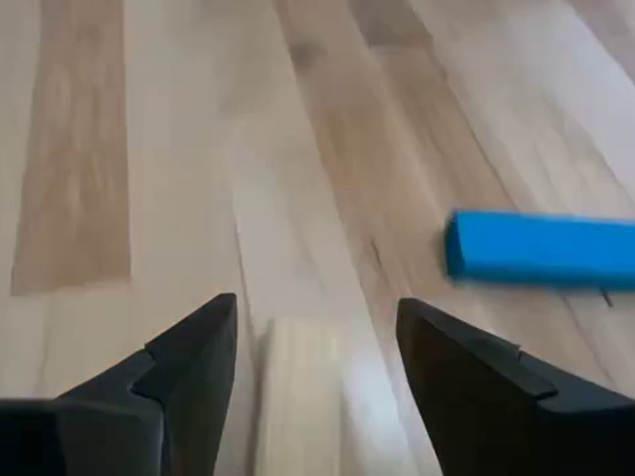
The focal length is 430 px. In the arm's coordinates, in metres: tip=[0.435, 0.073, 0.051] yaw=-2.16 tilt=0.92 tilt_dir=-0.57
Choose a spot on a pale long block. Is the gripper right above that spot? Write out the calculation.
Pale long block: pixel (300, 398)
Spot straight below the gripper: (312, 369)
Error right in the picture ≈ -0.004 m
Error up in the picture ≈ -0.010 m
Picture right, in the arm's axes = (cos(yaw), sin(yaw)) = (cos(-2.16), sin(-2.16)) = (-0.556, -0.831)
Picture up, in the arm's axes = (-sin(yaw), cos(yaw)) = (0.831, -0.556)
Move = error right × picture right + error up × picture up = -0.004 × (-0.556, -0.831) + (-0.010) × (0.831, -0.556) = (-0.006, 0.009) m
New position = tip + move = (0.435, 0.073) + (-0.006, 0.009) = (0.429, 0.082) m
Distance to move = √((-0.006)² + 0.009²) = 0.011 m
Lined up (within 0.02 m)? 0.011 < 0.02, so yes
